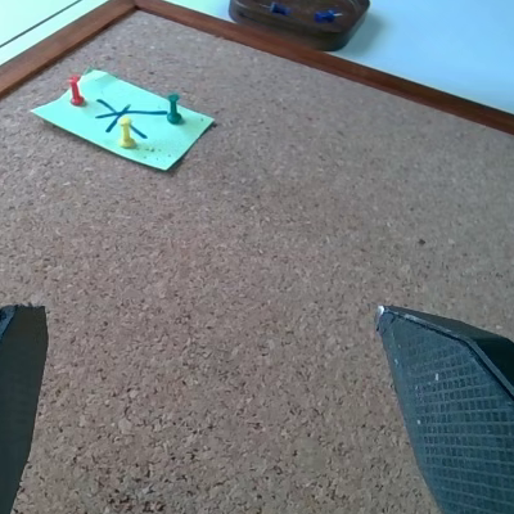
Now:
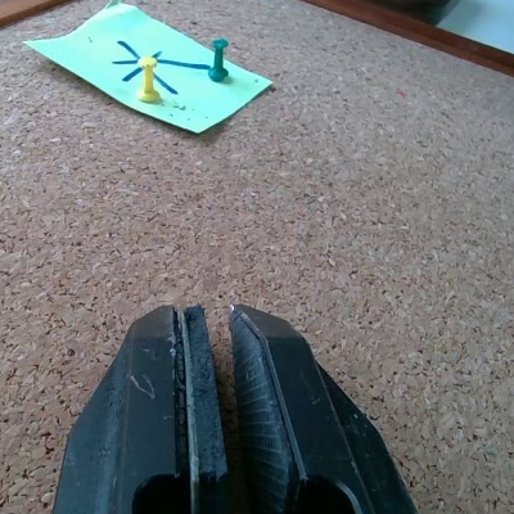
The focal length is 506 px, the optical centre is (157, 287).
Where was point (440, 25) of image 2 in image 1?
[345, 48]
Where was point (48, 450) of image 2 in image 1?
[102, 378]
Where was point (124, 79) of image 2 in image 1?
[106, 130]
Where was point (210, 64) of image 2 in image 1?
[167, 111]
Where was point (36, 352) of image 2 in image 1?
[85, 325]
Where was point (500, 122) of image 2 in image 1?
[379, 134]
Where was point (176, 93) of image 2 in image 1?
[146, 137]
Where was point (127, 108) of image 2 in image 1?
[113, 153]
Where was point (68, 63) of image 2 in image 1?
[63, 123]
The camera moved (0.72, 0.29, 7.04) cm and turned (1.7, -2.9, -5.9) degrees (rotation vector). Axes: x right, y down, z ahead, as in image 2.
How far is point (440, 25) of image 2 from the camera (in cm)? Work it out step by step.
In image 1: (345, 48)
Lens distortion: too large to triangulate
Depth by eye ≈ 25.5 cm
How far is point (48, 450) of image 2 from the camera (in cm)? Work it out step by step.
In image 1: (102, 378)
Lens distortion: small
With the camera's turn undone = (102, 378) rotated by (-1.7, 2.9, 5.9) degrees = (118, 388)
Shift in x = 118 − 48 = 70 px
Pixels from centre = 118 − 157 = -39 px
Depth = (focal length × move right − pixels from centre × move ahead) ÷ shift = (506 × 0.72 − (-39) × 7.04) ÷ 70 = (364.32 − (-274.56)) ÷ 70 = 638.88 ÷ 70 = 9.1 cm
